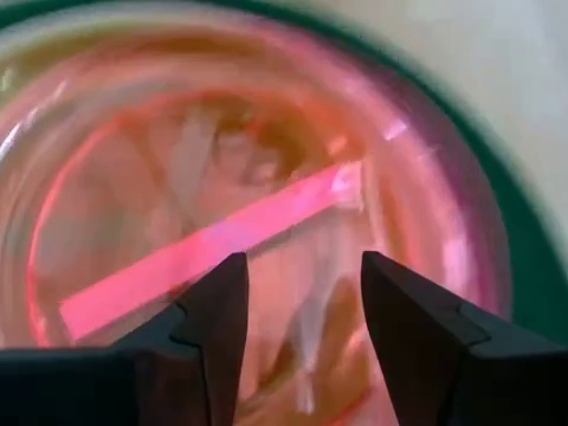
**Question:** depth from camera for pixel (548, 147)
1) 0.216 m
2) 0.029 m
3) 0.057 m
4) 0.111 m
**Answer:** 1)

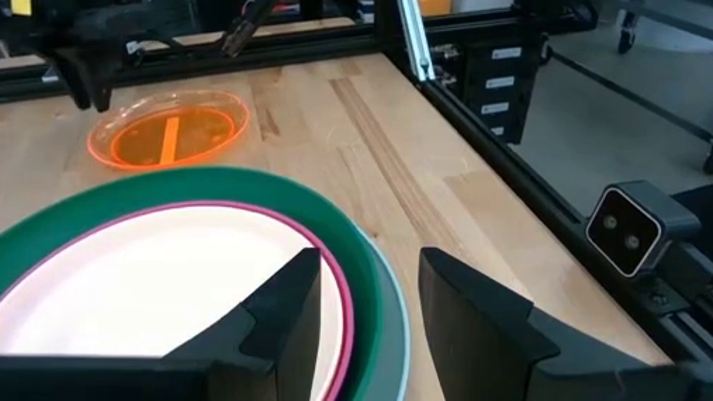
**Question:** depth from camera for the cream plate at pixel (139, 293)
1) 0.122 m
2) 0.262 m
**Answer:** 2)

